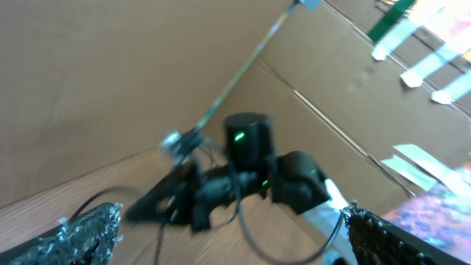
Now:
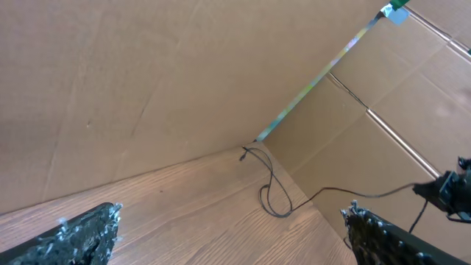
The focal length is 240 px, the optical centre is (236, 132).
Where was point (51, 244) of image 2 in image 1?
on the gripper
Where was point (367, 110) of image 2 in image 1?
[294, 90]
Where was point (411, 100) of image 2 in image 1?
[329, 79]
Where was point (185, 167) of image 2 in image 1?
[118, 167]
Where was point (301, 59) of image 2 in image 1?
[227, 45]
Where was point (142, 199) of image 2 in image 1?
[69, 209]
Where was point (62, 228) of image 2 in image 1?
on the gripper
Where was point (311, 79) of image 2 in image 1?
[241, 64]
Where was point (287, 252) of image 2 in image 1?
[234, 233]
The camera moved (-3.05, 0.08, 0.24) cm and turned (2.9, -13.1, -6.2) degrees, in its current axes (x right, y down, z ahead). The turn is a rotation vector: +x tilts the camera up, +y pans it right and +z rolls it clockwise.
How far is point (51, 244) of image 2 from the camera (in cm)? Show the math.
Match in image 1: it moves with the camera, so can't triangulate
Depth ≈ 6.2 cm
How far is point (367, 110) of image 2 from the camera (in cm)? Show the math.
Match in image 1: (294, 90)
Lens distortion: small
With the camera's turn undone = (294, 90) rotated by (-2.9, 13.1, 6.2) degrees = (360, 109)
Parallax in x = 360 − 367 = -7 px, too small to triangulate
Depth ≈ 88.5 cm
